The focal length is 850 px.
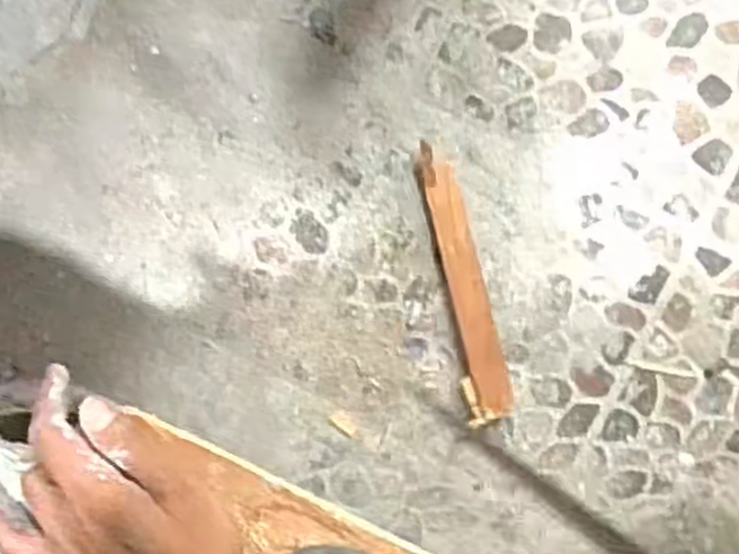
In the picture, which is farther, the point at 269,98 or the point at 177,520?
the point at 269,98

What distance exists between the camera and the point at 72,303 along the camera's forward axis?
945mm

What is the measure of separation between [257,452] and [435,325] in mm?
237

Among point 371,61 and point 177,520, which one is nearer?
point 177,520

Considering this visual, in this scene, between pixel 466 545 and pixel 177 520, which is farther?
pixel 466 545

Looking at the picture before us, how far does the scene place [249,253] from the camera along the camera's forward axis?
91.9 centimetres

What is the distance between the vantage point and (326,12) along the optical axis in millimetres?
900

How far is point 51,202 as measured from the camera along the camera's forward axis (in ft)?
3.04

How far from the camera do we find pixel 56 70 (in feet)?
2.97

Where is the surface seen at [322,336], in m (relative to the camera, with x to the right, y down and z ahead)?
(-0.050, 0.064, 0.917)

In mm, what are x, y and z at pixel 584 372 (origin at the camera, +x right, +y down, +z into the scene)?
(227, 101, 898)

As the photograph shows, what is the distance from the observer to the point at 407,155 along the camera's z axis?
2.955ft

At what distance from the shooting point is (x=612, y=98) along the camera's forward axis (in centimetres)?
88.9

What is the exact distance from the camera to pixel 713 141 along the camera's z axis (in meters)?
0.89

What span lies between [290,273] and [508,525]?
360 millimetres

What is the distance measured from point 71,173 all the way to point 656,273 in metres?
0.63

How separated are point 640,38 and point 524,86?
0.13 meters

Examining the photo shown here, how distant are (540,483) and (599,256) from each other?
0.25 metres

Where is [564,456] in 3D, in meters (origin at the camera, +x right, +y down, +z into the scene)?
(0.208, 0.192, 0.906)

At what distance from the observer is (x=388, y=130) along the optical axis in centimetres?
90.0

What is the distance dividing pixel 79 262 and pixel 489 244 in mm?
452
